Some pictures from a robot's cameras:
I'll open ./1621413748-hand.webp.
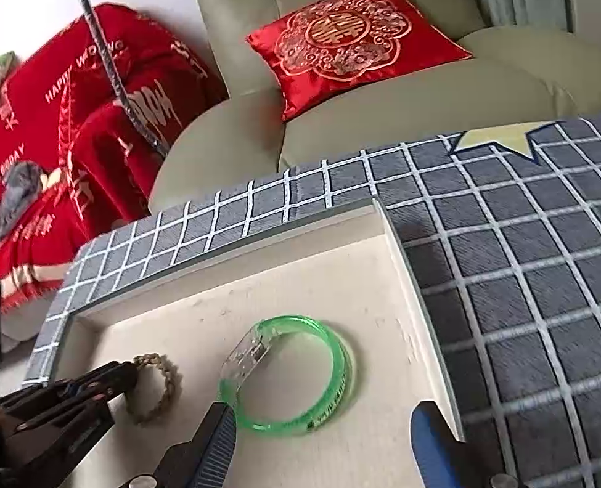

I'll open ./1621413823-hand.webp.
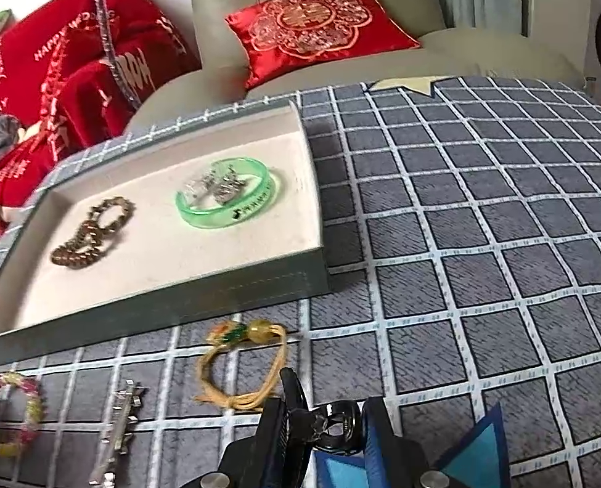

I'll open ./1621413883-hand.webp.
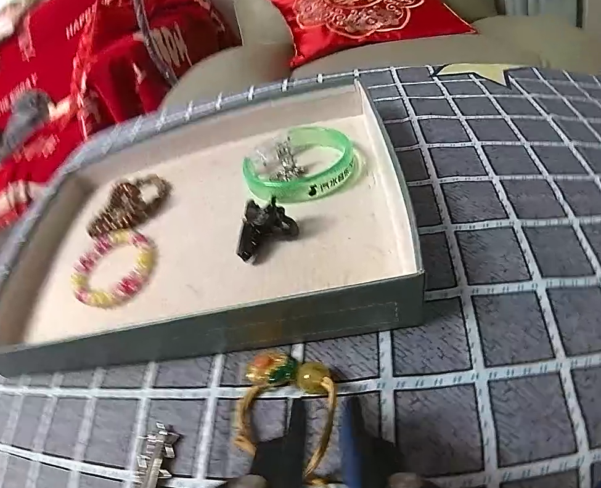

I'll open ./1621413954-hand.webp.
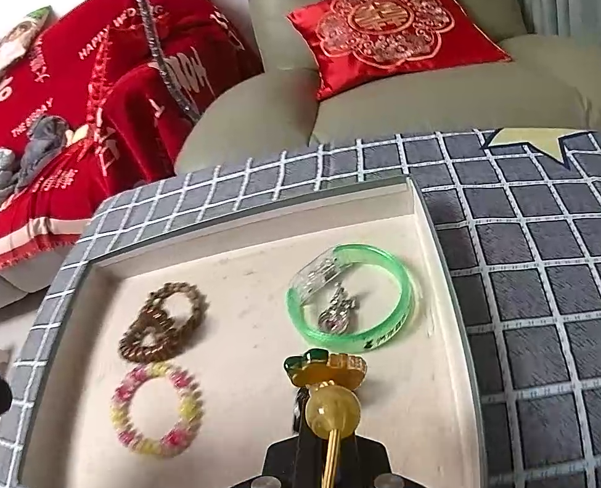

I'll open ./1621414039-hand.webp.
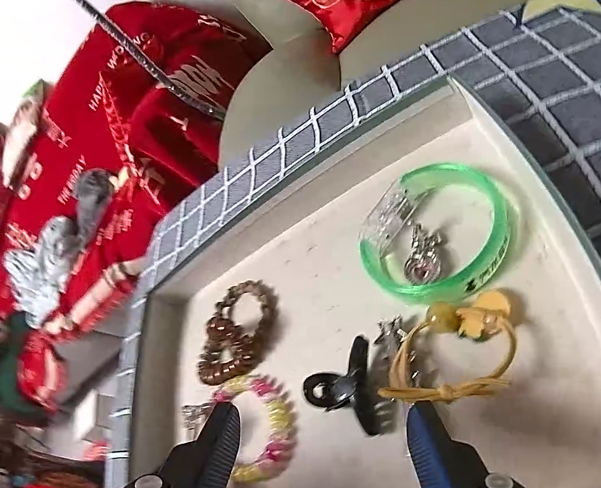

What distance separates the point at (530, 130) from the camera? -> 17.2 centimetres
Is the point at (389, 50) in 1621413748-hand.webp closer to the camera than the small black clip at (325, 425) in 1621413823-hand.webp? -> no
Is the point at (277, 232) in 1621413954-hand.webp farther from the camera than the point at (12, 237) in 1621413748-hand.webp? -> no
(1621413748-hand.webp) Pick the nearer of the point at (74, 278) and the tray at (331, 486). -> the tray at (331, 486)
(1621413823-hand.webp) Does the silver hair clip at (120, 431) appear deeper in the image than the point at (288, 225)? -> no
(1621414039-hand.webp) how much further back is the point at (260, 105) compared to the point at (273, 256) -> 36.2 centimetres
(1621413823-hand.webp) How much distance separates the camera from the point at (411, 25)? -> 100.8 centimetres
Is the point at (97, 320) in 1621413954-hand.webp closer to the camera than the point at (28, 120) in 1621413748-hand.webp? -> yes
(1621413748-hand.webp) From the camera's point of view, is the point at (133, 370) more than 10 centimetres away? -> yes
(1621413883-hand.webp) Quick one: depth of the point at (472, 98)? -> 29.9 centimetres
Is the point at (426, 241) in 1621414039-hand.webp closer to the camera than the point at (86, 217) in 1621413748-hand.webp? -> yes
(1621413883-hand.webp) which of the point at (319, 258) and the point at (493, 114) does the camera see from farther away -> the point at (493, 114)
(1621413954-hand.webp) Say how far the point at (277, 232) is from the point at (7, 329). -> 177.7 centimetres
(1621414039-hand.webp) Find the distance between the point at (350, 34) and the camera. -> 64.5 centimetres
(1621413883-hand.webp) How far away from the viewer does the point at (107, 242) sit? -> 25.6 centimetres
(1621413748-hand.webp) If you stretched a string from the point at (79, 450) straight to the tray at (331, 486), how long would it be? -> 13.1 centimetres
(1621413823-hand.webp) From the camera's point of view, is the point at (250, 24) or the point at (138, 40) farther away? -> the point at (138, 40)
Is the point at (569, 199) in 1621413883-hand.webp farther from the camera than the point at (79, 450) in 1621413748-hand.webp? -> yes
